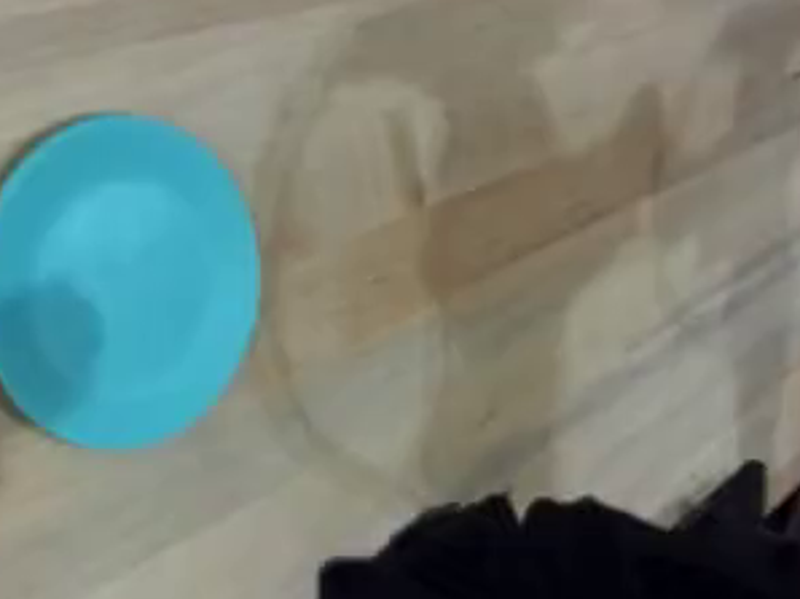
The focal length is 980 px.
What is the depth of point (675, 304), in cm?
62.7
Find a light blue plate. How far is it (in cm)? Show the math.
Position in the image: (116, 248)
Opposite edges: (116, 116), (116, 447)
Size in pixels = 447 − 116 = 331 px
Real size ≈ 11.4 cm
Depth = focal length × real size ÷ size in pixels = 980 × 11.4 ÷ 331 = 33.8 cm
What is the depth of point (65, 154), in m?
0.317
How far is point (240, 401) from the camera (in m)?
0.401
